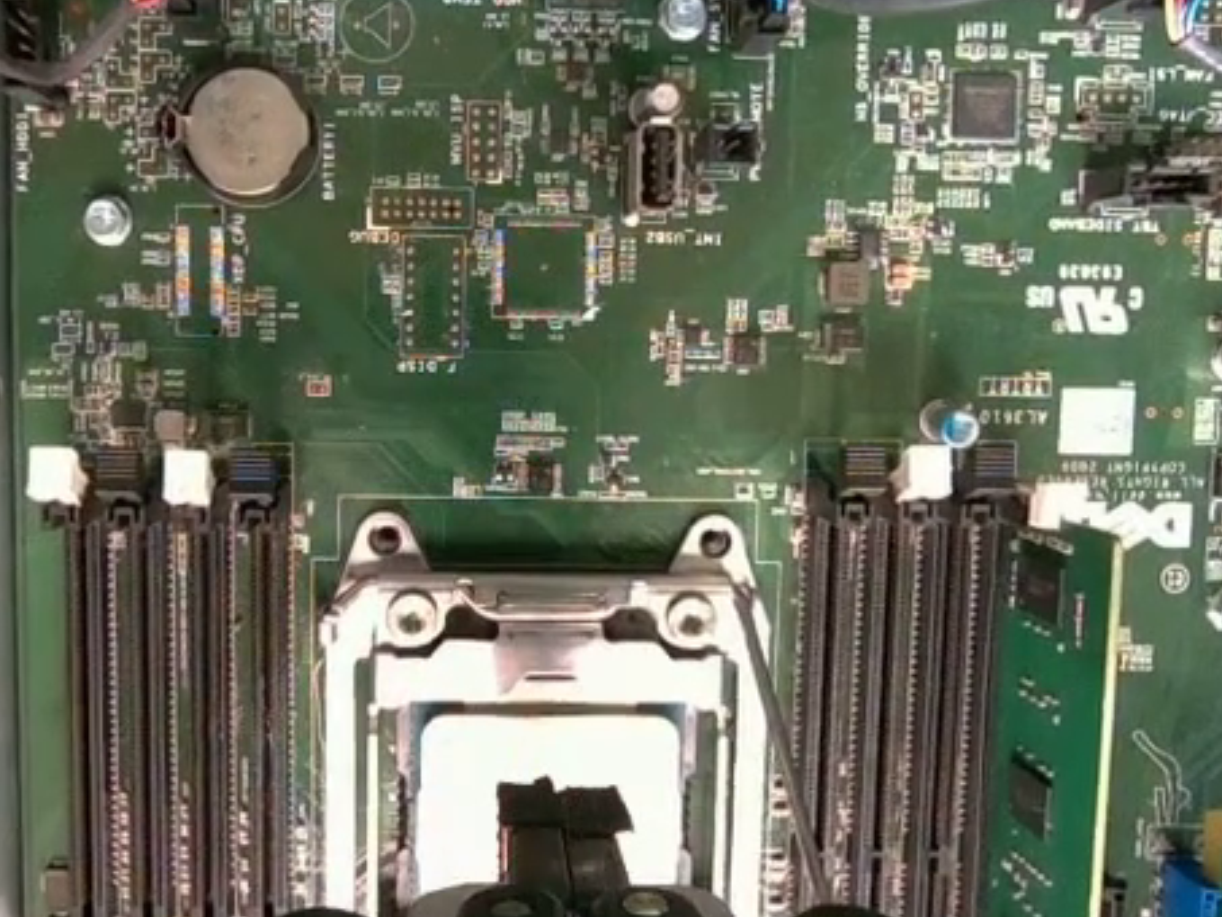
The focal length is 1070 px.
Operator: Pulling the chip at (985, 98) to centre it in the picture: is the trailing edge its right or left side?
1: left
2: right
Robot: 2
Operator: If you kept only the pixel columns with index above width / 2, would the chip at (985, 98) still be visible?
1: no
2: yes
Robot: 2
